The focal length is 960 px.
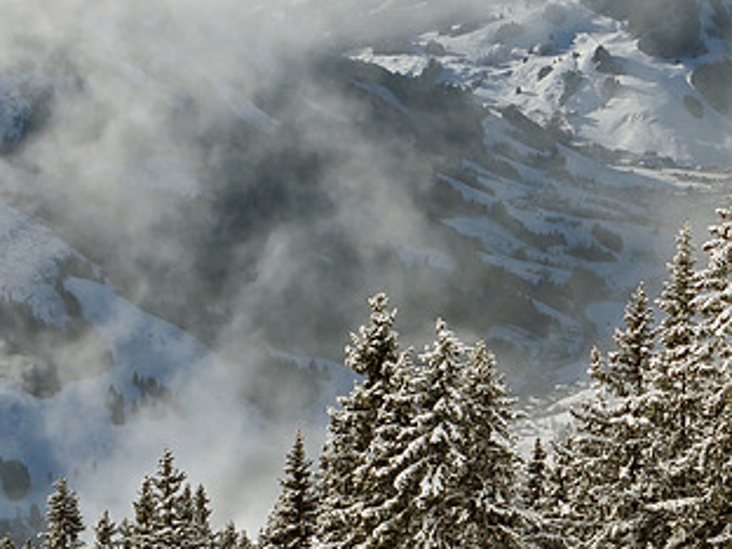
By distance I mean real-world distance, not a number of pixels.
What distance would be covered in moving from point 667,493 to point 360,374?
8.39 metres

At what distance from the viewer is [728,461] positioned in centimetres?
1930

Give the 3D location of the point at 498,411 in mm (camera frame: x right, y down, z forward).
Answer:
(2946, 3026, 20860)

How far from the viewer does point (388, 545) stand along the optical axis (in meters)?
20.7

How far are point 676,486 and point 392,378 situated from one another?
23.8 ft

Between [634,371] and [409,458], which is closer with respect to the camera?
[409,458]

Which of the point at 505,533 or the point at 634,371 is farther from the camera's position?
the point at 634,371

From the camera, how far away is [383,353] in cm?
2305

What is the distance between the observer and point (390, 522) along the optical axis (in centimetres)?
2017

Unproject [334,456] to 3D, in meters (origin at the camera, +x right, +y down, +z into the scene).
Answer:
(-0.73, 4.67, 24.84)

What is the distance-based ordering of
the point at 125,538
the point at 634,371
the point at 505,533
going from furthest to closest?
the point at 125,538 > the point at 634,371 > the point at 505,533

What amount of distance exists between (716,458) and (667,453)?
2.99 meters

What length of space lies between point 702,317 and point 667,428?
12.4 feet

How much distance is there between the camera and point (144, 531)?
30366 millimetres

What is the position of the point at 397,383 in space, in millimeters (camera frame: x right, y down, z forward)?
(749, 2401, 21059)

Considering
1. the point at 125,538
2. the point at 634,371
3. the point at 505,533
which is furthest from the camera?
the point at 125,538

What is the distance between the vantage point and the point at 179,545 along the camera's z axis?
37185 millimetres

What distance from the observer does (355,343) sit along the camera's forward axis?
77.2 ft

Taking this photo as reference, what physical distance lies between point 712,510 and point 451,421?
6.03 meters

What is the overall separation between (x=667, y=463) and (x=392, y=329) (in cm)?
713

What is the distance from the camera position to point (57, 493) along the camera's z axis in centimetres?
4048

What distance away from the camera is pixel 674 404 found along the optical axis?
21.2 meters
